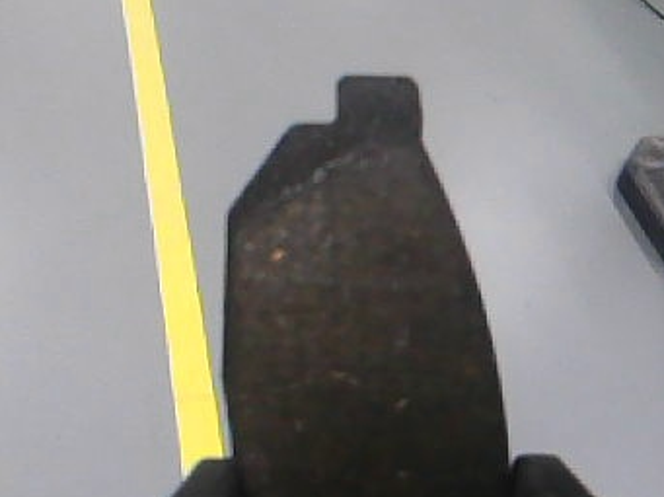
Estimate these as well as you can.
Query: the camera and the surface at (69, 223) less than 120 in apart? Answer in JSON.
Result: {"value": true}
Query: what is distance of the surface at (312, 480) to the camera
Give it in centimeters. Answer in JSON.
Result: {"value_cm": 11.8}
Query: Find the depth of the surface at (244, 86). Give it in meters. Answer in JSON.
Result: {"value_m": 1.812}
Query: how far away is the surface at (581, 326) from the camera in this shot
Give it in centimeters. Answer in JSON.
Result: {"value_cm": 152.1}
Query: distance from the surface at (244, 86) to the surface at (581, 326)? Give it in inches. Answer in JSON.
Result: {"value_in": 30.1}
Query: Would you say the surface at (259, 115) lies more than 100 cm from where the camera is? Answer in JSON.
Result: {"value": true}
